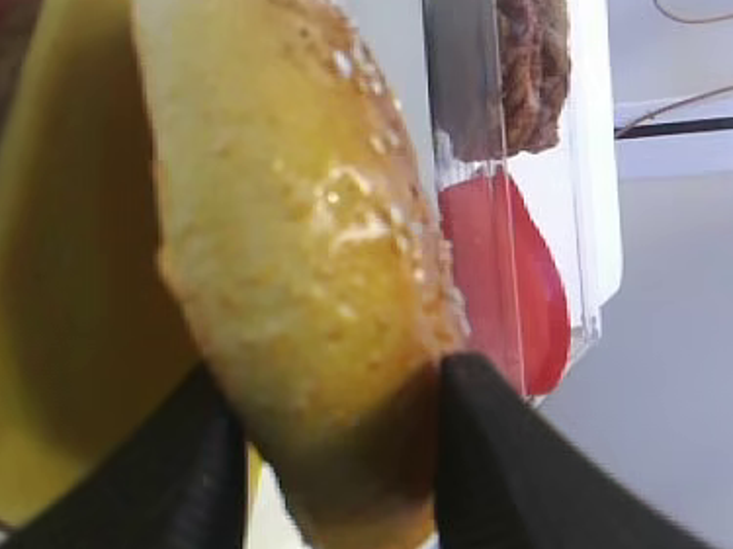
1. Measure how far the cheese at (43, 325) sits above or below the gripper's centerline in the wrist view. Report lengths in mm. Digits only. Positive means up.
16
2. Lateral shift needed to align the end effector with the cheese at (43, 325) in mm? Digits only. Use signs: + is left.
37
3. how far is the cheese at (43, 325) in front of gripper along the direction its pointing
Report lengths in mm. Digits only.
6
